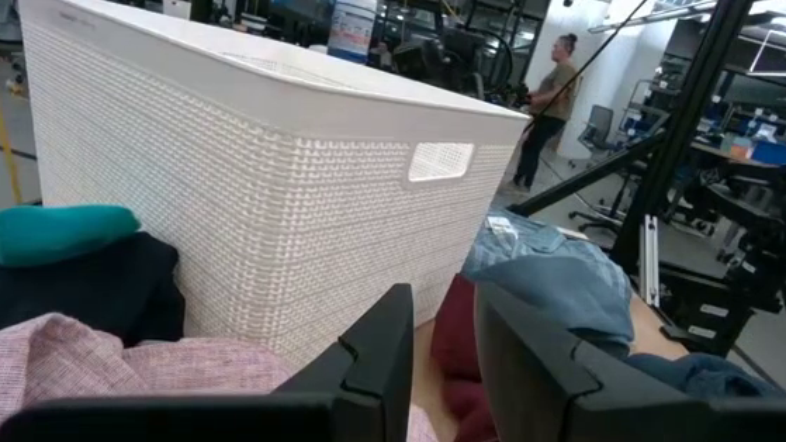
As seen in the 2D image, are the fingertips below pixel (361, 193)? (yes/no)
Yes.

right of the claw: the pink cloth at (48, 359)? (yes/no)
no

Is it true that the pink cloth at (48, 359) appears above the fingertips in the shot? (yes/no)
No.

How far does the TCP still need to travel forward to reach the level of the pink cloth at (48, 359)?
Looking down the gripper's axis, the fingertips are behind the pink cloth at (48, 359) by 45 mm.

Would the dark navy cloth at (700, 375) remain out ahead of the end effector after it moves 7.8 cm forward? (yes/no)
yes

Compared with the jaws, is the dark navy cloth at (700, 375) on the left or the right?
With the gripper as reference, the dark navy cloth at (700, 375) sits to the right.

